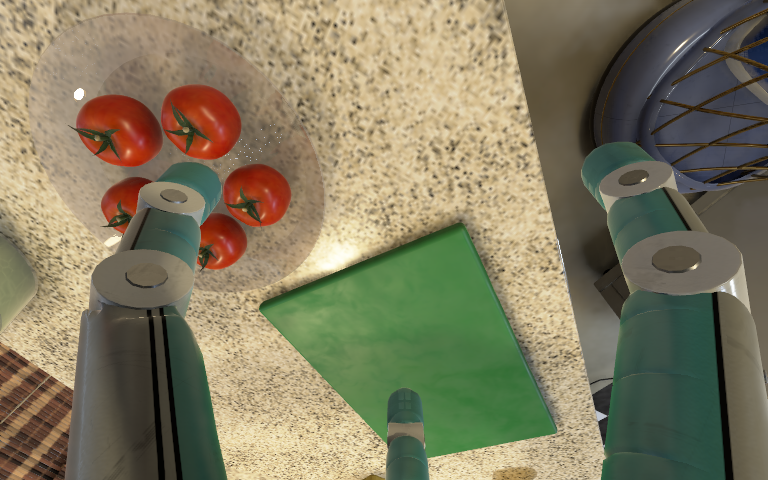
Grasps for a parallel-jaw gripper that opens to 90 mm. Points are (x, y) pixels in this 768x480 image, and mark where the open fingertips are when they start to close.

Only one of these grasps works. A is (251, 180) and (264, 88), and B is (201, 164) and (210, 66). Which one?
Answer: B

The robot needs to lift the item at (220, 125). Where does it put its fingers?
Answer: [[177, 69], [236, 163]]

